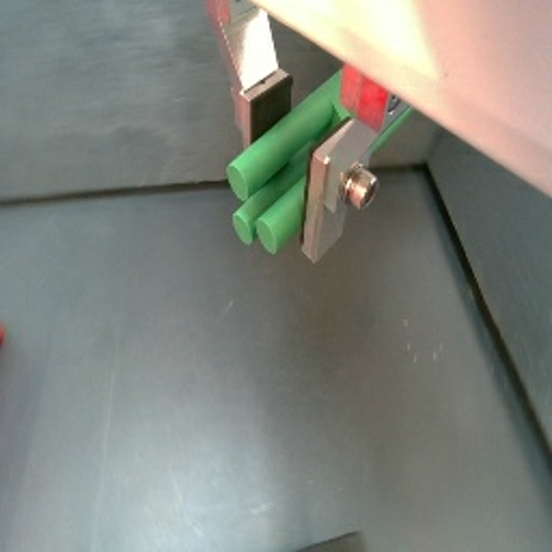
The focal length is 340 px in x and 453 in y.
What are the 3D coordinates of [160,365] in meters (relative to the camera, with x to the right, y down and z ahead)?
(-0.070, 0.042, 0.217)

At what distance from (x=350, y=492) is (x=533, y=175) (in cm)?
16.1

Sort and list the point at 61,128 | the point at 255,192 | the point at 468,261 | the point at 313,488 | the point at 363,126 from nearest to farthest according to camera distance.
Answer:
the point at 363,126
the point at 255,192
the point at 313,488
the point at 468,261
the point at 61,128

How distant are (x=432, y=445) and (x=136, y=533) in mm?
167

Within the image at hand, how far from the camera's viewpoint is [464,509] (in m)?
0.179

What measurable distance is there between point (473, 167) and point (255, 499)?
0.239 m

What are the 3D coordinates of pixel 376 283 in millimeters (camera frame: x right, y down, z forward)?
(78, 3, 246)

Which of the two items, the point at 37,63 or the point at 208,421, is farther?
the point at 37,63

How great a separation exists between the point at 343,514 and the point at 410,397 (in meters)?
0.068

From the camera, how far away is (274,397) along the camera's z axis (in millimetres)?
207

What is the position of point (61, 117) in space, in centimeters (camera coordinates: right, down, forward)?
(-16.6, -9.6, 26.7)

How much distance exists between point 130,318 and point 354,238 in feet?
0.563

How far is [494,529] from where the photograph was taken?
6.89 inches

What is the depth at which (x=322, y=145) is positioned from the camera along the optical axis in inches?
4.51

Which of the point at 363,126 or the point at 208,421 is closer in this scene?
the point at 363,126

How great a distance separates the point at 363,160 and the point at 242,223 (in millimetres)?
51

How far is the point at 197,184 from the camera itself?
0.944 ft

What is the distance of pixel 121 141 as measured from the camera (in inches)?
10.74

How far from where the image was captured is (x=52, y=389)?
210 millimetres

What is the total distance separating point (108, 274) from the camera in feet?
0.818

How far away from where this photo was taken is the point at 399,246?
0.261m

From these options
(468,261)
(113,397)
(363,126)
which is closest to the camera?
(363,126)

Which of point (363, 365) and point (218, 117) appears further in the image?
point (218, 117)
